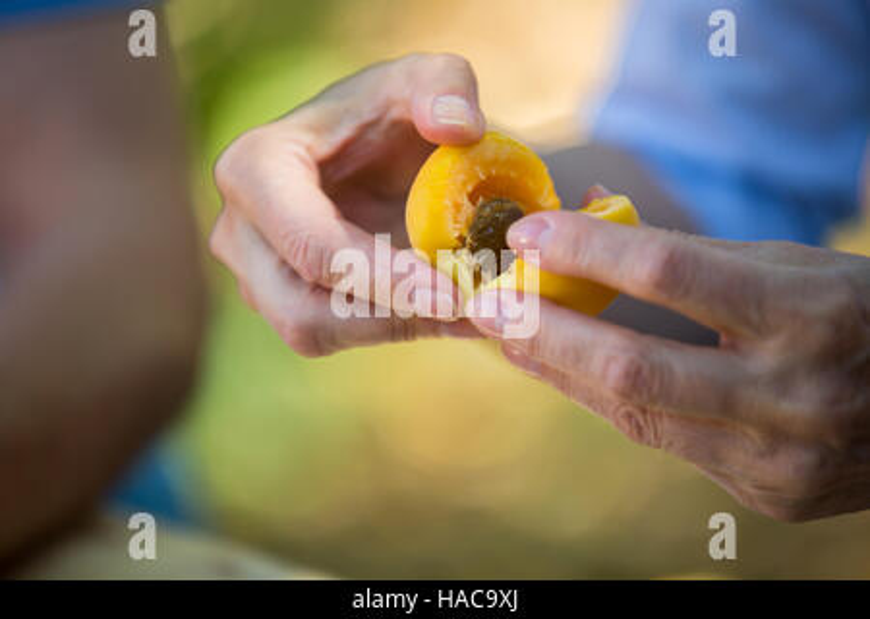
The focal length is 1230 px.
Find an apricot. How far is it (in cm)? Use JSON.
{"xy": [486, 213], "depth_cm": 31.4}
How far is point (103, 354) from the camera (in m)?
0.44
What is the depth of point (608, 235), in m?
0.28
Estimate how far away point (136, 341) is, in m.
0.45
